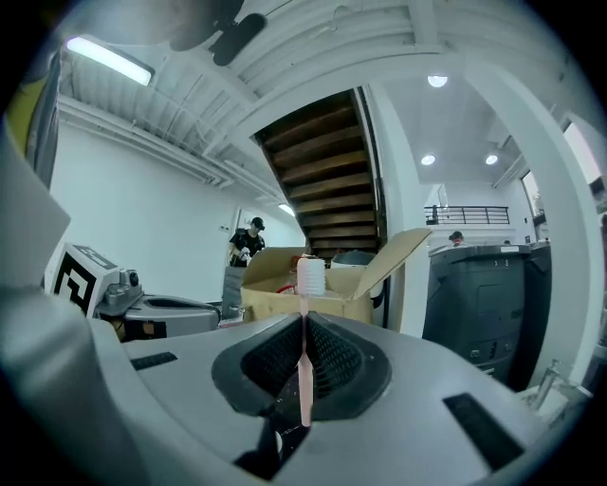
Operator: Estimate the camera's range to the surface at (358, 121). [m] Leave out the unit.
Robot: 1.15
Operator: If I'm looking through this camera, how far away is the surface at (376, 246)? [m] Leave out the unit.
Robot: 2.17
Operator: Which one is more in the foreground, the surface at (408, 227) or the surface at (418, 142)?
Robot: surface at (408, 227)
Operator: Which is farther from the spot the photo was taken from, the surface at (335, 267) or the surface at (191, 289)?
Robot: surface at (191, 289)
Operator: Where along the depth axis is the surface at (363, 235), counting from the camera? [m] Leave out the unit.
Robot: 2.19
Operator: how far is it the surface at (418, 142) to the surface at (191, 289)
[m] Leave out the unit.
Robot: 6.45
